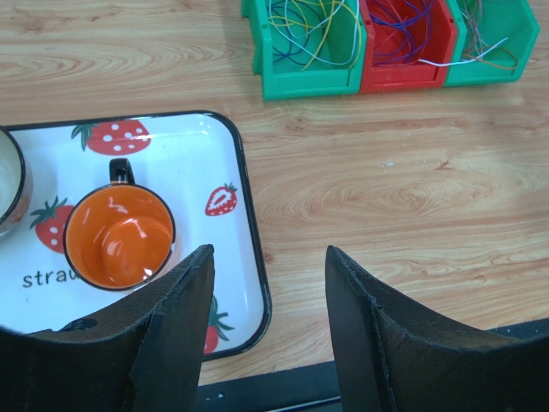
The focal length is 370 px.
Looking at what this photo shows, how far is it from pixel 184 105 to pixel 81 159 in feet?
0.427

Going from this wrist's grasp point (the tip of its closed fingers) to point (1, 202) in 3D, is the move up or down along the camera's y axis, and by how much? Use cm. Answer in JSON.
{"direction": "up", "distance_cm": 2.3}

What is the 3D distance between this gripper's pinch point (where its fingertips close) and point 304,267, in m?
0.265

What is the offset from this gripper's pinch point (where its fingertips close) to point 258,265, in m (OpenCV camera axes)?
(-0.015, 0.041, 0.237)

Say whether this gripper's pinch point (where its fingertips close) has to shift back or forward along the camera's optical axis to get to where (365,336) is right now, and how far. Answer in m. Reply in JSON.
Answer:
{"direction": "back", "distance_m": 0.064}

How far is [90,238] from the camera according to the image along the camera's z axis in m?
0.334

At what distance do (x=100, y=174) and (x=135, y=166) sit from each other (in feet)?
0.121

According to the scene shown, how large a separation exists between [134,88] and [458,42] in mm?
396

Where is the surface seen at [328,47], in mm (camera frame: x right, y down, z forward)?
(72, -211, 496)

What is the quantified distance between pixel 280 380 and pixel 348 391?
29.2 cm

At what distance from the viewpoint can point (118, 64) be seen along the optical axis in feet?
1.455

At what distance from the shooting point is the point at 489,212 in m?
0.470

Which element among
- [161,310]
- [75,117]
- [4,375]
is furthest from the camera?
[75,117]

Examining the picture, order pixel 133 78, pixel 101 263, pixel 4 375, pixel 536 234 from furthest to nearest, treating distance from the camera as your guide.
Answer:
1. pixel 536 234
2. pixel 133 78
3. pixel 101 263
4. pixel 4 375

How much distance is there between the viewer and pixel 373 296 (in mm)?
94

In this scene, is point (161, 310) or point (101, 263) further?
point (101, 263)

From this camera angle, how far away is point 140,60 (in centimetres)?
45.0

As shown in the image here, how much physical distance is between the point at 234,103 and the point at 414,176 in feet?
0.793

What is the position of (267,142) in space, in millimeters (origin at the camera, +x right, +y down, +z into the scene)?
(-9, -76, 446)

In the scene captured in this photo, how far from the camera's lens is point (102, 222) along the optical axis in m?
0.342

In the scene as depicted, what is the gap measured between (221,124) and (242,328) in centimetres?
22.5

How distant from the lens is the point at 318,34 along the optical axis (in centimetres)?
50.3

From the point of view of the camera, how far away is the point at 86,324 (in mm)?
73

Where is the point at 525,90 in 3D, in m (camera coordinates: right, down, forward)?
(0.369, -0.169, 0.545)

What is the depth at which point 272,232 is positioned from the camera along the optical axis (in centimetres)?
41.3

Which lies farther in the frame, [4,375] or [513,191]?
[513,191]

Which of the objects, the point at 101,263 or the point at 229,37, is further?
the point at 229,37
